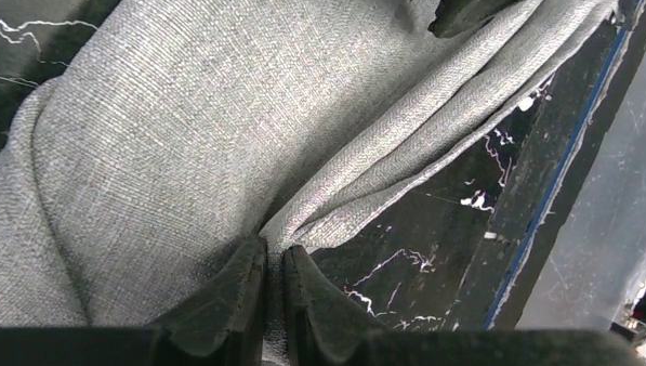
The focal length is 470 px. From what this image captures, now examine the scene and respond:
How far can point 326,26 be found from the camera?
6.23 inches

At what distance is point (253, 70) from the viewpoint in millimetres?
144

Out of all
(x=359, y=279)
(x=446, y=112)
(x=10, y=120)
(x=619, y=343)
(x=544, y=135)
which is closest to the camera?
(x=619, y=343)

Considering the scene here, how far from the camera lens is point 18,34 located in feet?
0.36

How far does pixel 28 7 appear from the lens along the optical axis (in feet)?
0.35

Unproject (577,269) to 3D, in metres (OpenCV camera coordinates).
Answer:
(0.247, 0.084, 0.477)

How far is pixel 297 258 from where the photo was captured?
0.399ft

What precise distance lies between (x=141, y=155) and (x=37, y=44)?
0.123ft

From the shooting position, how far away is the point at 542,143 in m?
0.33

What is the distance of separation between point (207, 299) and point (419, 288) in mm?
213

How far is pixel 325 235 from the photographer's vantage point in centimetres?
15.2

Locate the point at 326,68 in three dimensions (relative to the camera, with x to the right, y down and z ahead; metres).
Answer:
(0.001, -0.040, 0.164)

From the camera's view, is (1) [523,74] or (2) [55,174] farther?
(1) [523,74]

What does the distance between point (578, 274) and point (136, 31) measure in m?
0.50

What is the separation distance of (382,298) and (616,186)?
321 mm

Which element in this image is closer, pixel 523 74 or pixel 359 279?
pixel 523 74

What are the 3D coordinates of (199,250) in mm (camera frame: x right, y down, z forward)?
(-38, 21, 141)

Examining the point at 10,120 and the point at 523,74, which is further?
the point at 523,74

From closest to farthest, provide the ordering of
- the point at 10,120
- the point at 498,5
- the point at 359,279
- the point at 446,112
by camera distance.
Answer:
the point at 10,120 < the point at 498,5 < the point at 446,112 < the point at 359,279

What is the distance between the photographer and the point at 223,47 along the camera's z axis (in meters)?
0.14

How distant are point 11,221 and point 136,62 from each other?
5.2 cm

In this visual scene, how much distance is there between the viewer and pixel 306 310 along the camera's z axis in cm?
8.7

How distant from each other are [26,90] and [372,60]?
0.12 meters
